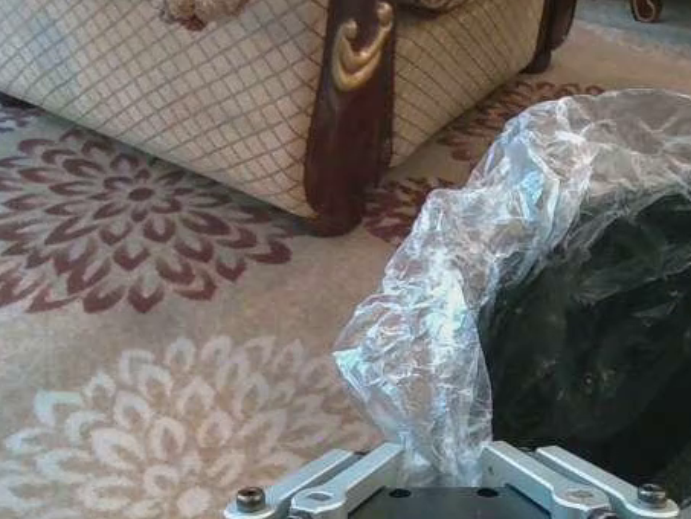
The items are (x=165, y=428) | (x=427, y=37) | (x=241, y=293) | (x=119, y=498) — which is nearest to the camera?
(x=119, y=498)

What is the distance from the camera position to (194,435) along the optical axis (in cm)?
63.6

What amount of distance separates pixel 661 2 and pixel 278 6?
1.74 meters

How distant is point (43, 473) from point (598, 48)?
160.8cm

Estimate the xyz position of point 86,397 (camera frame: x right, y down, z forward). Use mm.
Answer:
(-282, 153, 678)

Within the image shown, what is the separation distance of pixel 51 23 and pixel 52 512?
73.3 centimetres

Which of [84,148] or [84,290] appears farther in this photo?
[84,148]

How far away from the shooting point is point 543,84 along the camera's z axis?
1.39 m

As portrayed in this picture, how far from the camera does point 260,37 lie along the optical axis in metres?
0.76

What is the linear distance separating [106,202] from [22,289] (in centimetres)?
21.4

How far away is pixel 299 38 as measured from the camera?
2.407 feet

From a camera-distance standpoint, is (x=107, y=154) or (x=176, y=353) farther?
(x=107, y=154)

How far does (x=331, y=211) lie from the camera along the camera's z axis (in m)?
0.87

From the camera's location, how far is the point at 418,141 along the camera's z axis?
1026 millimetres

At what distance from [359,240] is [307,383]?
28.6cm

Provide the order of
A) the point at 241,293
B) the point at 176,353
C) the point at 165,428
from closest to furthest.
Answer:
the point at 165,428, the point at 176,353, the point at 241,293

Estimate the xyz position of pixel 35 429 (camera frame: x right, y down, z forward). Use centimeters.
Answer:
(-32.0, 17.8, 64.6)

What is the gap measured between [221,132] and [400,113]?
270 mm

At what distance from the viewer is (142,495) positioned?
1.911ft

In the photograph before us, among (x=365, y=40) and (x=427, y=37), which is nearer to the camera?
(x=365, y=40)

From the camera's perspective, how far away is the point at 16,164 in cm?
108.0

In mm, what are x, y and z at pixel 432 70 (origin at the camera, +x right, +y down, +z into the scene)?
(141, -296, 963)

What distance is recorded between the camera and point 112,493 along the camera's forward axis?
584mm
